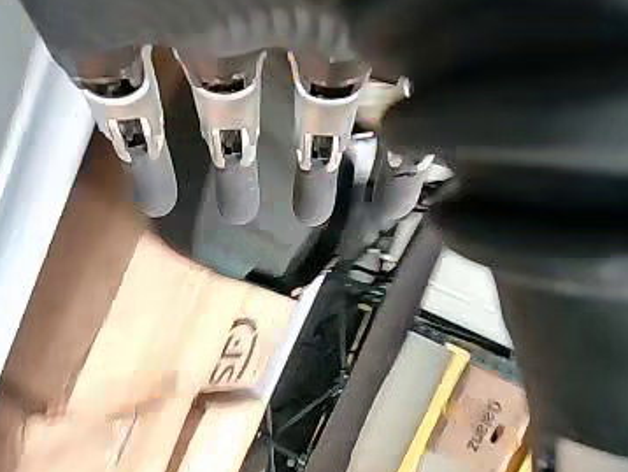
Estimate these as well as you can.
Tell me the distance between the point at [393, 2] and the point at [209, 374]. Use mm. 379 millimeters
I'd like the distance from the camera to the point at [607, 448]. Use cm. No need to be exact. 7 centimeters
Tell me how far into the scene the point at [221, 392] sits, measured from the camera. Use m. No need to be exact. 0.45 meters
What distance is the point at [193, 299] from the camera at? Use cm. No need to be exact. 33 centimeters
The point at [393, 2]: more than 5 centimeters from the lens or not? Yes
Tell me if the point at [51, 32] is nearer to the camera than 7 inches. Yes
